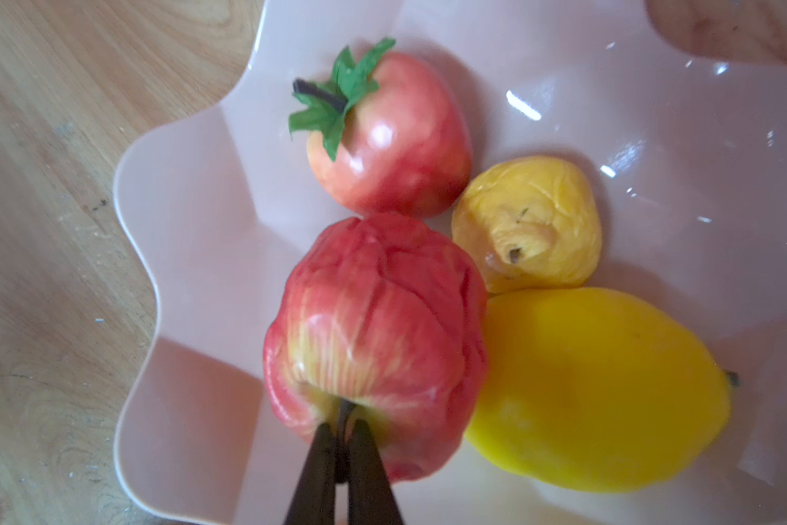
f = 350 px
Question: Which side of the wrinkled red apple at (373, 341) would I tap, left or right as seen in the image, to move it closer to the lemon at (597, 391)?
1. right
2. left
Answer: 2

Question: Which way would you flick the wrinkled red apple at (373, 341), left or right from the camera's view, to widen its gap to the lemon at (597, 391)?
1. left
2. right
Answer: 1

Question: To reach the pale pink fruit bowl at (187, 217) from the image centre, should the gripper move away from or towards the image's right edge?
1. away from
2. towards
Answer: 1

